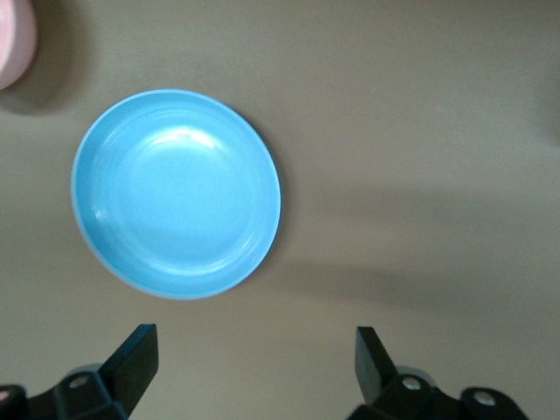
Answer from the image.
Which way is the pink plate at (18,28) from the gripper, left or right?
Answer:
Left
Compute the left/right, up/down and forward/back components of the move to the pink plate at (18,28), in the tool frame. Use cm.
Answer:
Left by 19.9 centimetres, up by 19.3 centimetres, forward by 13.1 centimetres
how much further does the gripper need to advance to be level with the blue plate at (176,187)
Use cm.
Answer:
Approximately 17.9 centimetres
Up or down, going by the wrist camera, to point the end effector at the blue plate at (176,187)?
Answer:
Up
